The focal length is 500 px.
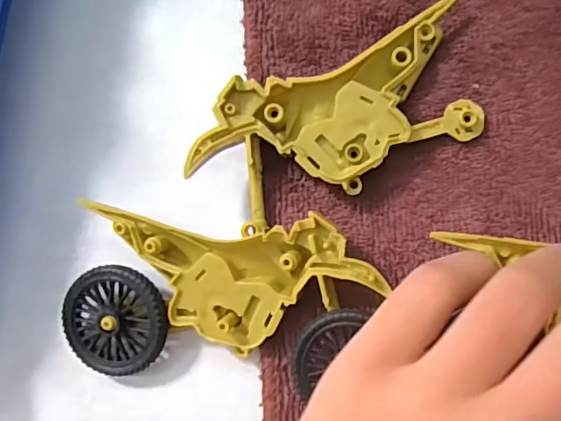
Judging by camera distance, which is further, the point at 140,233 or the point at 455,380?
the point at 140,233

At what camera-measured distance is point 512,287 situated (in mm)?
112

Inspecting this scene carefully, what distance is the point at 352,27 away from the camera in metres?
0.18

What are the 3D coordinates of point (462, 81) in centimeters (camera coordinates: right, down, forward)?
(6.5, -4.6, 16.9)

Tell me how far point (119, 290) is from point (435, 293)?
114mm

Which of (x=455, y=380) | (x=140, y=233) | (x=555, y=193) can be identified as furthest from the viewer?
(x=140, y=233)

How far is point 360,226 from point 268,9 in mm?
87

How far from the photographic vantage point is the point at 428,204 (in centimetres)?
17.1

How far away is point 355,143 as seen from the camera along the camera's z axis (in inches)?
6.64

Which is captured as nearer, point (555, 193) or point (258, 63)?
point (555, 193)

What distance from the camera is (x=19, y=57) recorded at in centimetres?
19.2

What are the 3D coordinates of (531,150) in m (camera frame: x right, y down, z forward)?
(0.088, -0.021, 0.164)

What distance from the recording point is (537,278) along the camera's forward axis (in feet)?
0.36

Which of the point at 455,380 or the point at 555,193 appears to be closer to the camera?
the point at 455,380

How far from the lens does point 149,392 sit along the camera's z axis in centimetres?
19.1

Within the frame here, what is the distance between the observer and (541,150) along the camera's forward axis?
163mm

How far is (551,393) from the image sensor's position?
0.315ft

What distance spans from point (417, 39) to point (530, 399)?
0.12m

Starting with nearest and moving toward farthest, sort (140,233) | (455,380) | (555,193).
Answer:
(455,380) < (555,193) < (140,233)

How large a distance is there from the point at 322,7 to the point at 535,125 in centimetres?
8.8

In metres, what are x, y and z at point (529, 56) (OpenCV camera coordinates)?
(0.089, -0.055, 0.166)

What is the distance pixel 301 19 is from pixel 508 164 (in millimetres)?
91

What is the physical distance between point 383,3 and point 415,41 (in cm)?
2.2
